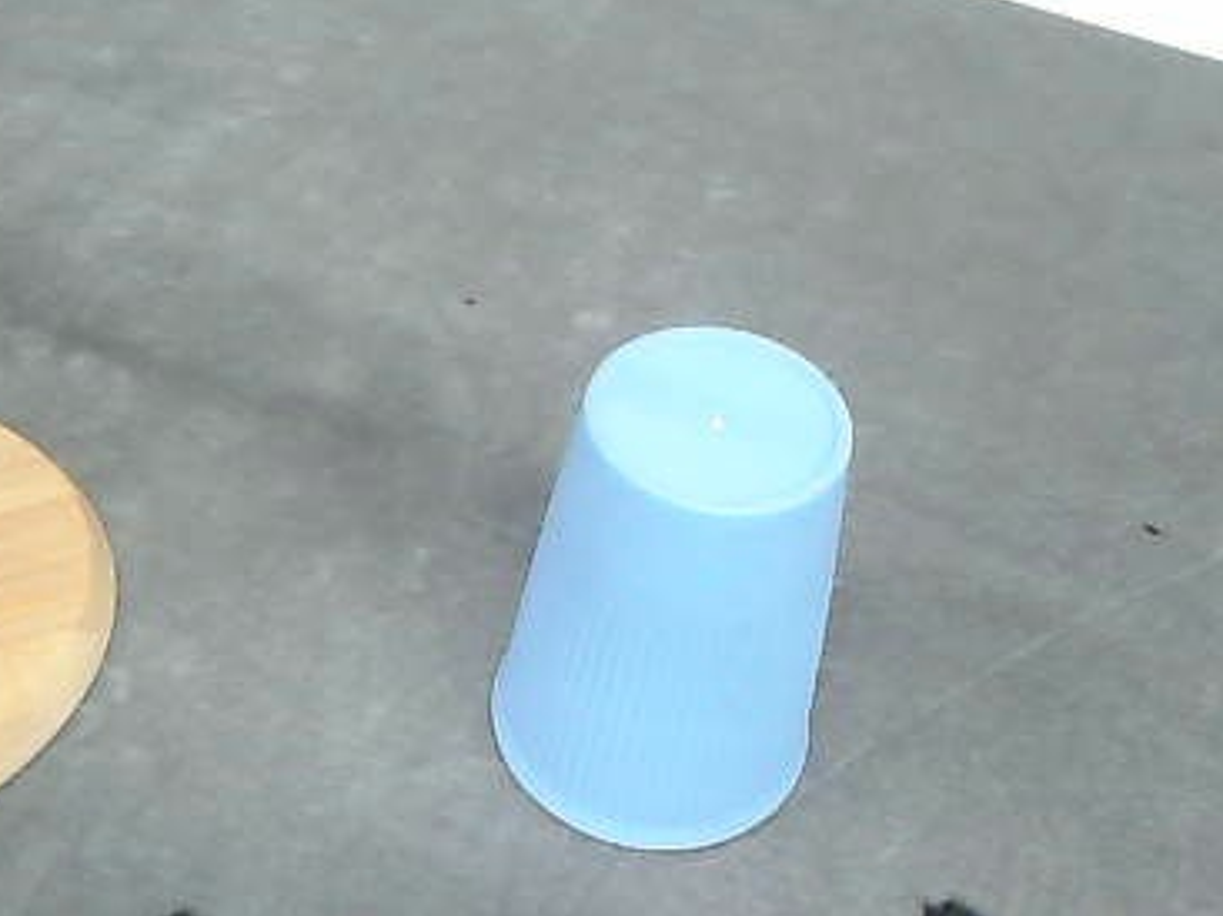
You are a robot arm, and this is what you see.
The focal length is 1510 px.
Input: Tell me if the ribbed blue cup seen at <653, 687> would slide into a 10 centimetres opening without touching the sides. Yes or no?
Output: Yes.
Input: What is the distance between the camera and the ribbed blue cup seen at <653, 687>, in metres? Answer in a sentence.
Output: Measured from the camera, the ribbed blue cup seen at <653, 687> is 0.34 metres away.
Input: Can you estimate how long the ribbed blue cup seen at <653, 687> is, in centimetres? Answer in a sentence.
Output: Taking its longest dimension, the ribbed blue cup seen at <653, 687> measures about 13 centimetres.
